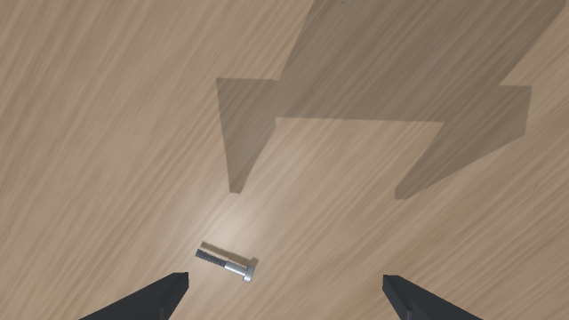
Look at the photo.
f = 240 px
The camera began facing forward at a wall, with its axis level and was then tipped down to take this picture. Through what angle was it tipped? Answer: 76 degrees
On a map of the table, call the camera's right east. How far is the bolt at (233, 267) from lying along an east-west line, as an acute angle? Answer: 24 degrees
